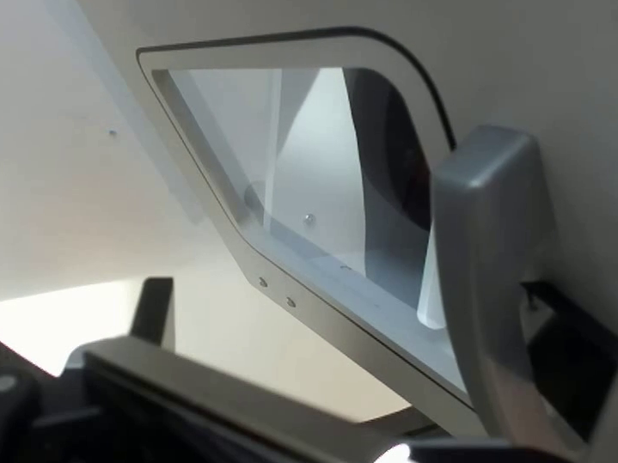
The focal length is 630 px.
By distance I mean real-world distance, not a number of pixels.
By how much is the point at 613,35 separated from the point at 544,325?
0.069 metres

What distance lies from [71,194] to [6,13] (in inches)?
4.86

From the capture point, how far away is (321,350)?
61.0 cm

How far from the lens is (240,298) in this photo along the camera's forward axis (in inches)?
20.85

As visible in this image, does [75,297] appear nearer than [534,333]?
No

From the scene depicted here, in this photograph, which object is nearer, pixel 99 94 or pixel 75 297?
pixel 99 94

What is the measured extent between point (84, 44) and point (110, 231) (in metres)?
0.132

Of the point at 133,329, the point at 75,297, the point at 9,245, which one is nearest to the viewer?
the point at 133,329

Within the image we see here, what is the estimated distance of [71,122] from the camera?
395mm

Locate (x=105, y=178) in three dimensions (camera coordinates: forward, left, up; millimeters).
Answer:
(424, 141, 37)

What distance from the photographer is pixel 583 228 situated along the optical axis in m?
0.138

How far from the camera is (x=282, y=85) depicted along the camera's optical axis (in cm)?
39.4

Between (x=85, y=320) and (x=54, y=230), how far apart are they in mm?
76

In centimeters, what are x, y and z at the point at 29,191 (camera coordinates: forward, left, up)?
(39.4, 18.3, 2.6)

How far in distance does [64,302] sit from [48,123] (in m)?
0.131

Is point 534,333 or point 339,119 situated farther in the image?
point 339,119

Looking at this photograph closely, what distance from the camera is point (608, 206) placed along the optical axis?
129 millimetres

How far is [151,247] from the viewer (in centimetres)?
46.5

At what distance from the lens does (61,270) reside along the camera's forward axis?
42.6 centimetres

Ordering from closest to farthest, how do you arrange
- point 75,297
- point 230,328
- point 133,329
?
1. point 133,329
2. point 75,297
3. point 230,328

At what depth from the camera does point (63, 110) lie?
0.389m

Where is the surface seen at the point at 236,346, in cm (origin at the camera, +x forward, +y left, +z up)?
(54.4, 6.3, -9.9)

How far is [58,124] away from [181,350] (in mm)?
212
